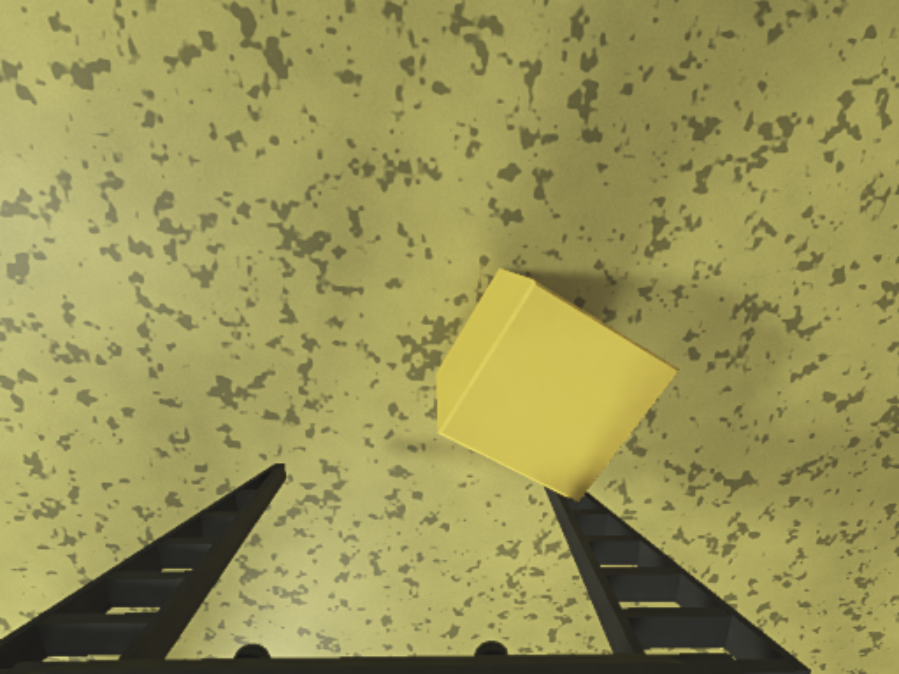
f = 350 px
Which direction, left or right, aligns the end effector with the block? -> right
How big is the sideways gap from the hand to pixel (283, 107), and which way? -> left by 4.0 cm
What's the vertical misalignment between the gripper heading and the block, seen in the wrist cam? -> up by 3.9 cm
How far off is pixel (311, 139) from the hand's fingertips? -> 11.5 cm
